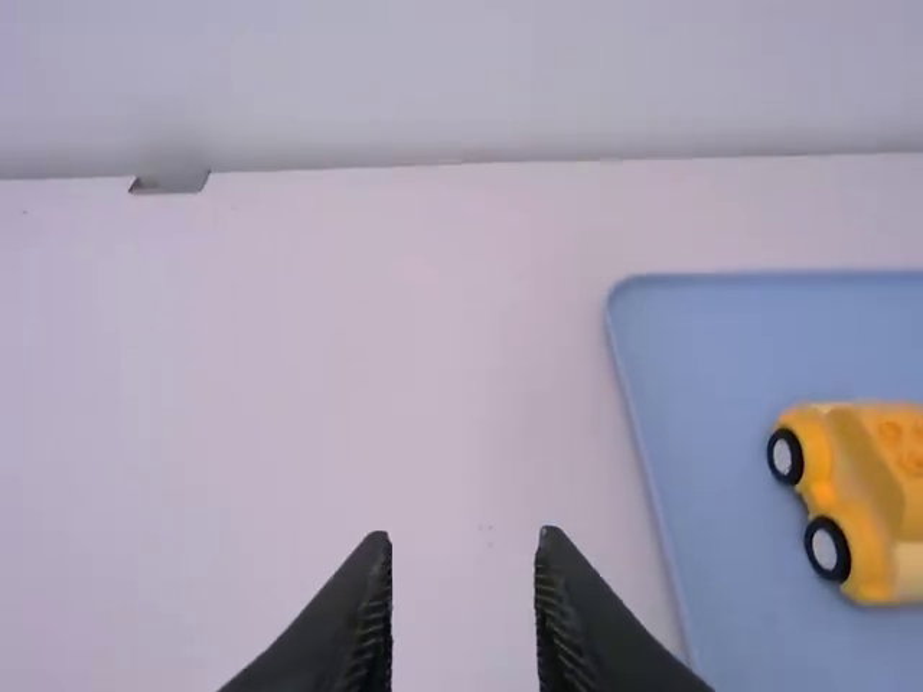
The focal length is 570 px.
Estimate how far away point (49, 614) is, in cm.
26.0
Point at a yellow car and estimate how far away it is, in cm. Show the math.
Location: (851, 457)
Endpoints: (845, 404), (845, 594)
Size in pixels = 594 - 404 = 190 px
Actual size ≈ 8.5 cm
Depth = focal length * actual size / size in pixels = 570 * 8.5 / 190 = 25.5 cm
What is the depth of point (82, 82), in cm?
47.1
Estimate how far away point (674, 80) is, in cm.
48.7
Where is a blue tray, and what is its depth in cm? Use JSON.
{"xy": [716, 352], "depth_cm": 35.8}
